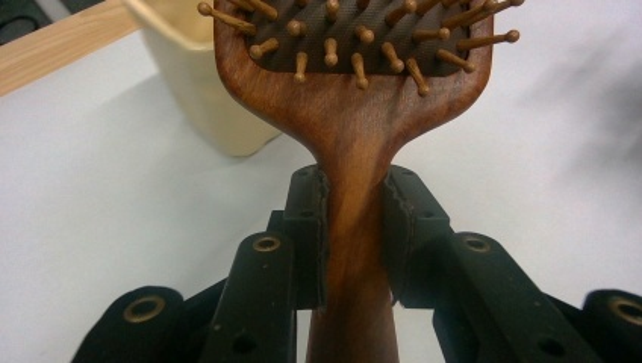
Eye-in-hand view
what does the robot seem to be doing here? gripping a hairbrush by its handle
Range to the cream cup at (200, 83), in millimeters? ~190 mm.
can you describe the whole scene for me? a black two-fingered gripper is closed around the handle of a wooden paddle hairbrush with wooden pins. behind it is a cream-colored container on a white surface, with a strip of wood at the top left. there's a soft shadow off to the right.
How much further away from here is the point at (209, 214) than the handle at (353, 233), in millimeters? ~149 mm.
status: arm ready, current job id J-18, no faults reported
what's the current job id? J-18
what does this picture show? a wooden hairbrush held between black gripper fingers over a white surface, with a cream container behind it.
